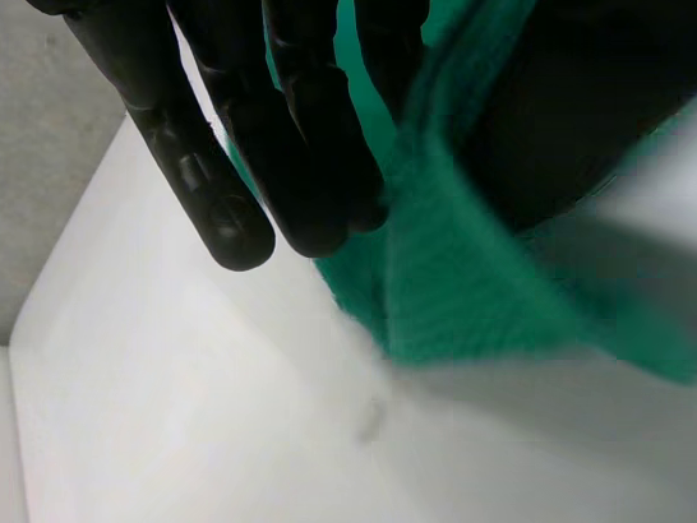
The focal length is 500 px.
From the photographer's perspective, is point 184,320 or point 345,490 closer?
point 345,490

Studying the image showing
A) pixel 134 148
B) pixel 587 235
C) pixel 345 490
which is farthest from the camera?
pixel 134 148

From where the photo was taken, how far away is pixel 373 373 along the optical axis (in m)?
0.21

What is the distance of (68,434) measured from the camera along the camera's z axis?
405mm

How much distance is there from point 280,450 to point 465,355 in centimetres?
10.5

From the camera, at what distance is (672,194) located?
14.7 cm

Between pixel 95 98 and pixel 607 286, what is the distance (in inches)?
24.80

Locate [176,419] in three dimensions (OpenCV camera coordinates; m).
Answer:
(-0.101, 0.093, 0.298)

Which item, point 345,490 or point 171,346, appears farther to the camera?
point 171,346

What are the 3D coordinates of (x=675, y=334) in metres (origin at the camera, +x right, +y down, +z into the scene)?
(0.091, 0.020, 0.134)

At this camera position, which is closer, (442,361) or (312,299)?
(442,361)

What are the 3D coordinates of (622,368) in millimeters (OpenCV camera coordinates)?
(80, 31, 142)

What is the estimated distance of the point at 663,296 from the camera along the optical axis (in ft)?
0.46

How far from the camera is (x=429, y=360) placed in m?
0.18

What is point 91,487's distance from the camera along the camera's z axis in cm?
34.6

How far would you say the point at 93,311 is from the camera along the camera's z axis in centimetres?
45.6

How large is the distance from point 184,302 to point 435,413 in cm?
21.6

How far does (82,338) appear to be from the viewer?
1.491 ft

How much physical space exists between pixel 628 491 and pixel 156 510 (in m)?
0.25

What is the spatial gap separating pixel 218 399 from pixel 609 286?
0.21 meters

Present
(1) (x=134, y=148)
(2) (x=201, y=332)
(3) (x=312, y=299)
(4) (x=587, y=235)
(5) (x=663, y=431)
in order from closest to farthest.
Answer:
(5) (x=663, y=431) < (4) (x=587, y=235) < (3) (x=312, y=299) < (2) (x=201, y=332) < (1) (x=134, y=148)

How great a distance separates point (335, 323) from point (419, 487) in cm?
8.4

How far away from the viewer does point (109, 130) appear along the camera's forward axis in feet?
2.06
